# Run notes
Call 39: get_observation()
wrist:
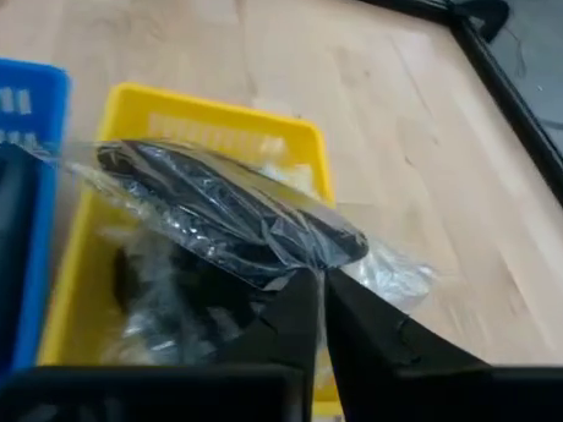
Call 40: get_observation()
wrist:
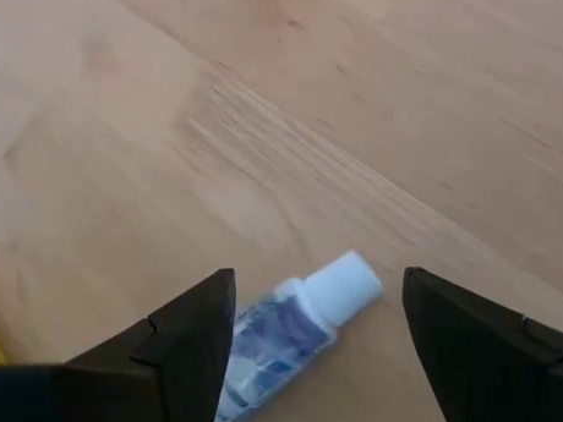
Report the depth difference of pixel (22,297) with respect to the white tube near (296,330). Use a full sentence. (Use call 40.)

Pixel (22,297) is farther from the camera than the white tube near (296,330) by 5.2 cm.

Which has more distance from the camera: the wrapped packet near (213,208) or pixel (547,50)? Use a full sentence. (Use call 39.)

Between pixel (547,50) and the wrapped packet near (213,208), the object deeper in the scene is pixel (547,50).

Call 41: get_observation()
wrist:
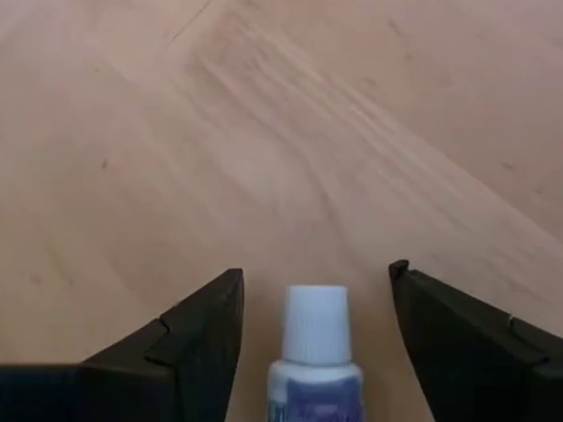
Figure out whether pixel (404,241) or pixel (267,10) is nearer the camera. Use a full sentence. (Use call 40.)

Of pixel (267,10) and pixel (404,241), the one in front from the camera's view is pixel (404,241).

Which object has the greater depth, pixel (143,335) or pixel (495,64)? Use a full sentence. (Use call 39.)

Of pixel (143,335) and pixel (495,64), the one sitting further away is pixel (495,64).

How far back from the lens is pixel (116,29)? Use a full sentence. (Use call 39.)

From where the picture was taken, pixel (116,29) is about 30.5 cm away.

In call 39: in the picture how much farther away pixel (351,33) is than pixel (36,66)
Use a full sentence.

The camera's distance to pixel (351,33) is greater than its distance to pixel (36,66) by 25.0 cm.

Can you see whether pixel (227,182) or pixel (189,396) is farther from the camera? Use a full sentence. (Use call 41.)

Between pixel (227,182) and pixel (189,396), the object deeper in the scene is pixel (227,182).

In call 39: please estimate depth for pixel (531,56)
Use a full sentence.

The z-distance from the camera to pixel (531,56) is 312.4 cm.

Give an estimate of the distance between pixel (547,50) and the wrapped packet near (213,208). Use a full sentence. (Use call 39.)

The actual distance between pixel (547,50) and the wrapped packet near (213,208) is close to 411.9 cm.

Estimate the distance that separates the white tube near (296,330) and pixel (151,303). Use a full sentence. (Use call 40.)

The Euclidean distance from the white tube near (296,330) to pixel (151,303) measures 6.3 cm.

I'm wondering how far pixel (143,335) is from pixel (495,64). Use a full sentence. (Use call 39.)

The distance separating pixel (495,64) and pixel (143,335) is roughly 51.4 cm.

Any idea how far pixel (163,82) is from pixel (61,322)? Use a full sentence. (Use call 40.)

As the crow flies, pixel (163,82) to pixel (61,322) is 10.5 cm.

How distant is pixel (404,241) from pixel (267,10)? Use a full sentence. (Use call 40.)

distance from pixel (267,10) to pixel (404,241) is roughly 10.4 cm

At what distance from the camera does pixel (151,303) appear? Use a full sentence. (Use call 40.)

From where the picture was taken, pixel (151,303) is about 14.6 cm away.

